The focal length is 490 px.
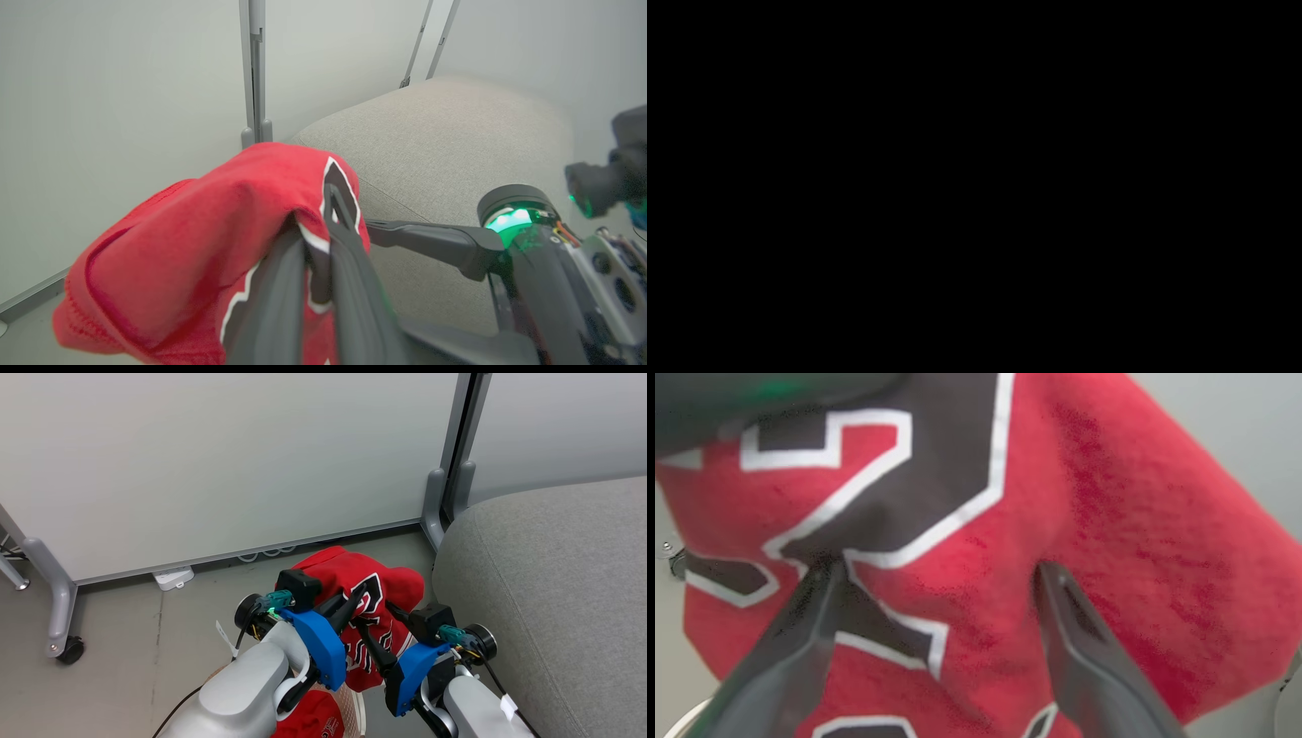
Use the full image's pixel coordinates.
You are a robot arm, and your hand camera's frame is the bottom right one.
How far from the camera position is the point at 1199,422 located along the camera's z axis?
0.581 m

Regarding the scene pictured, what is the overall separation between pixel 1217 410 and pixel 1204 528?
541 millimetres

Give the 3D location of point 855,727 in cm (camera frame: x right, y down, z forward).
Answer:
(-3.0, 4.1, 11.4)

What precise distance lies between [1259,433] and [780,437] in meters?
0.627

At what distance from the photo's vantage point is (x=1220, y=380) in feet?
1.785

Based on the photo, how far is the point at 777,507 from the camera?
0.065 metres

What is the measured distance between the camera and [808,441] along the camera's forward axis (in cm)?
6.5

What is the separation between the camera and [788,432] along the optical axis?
0.064 meters

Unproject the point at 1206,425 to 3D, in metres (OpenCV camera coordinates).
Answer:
(0.266, -0.152, 0.581)

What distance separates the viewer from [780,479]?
64mm

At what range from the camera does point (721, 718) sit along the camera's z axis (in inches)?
2.61

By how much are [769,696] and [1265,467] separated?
656mm

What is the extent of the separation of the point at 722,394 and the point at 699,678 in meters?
0.712

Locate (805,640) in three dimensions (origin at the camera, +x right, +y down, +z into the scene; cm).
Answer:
(-3.0, 1.5, 8.1)

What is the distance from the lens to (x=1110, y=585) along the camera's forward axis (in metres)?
0.111

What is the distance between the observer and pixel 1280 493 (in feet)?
2.009
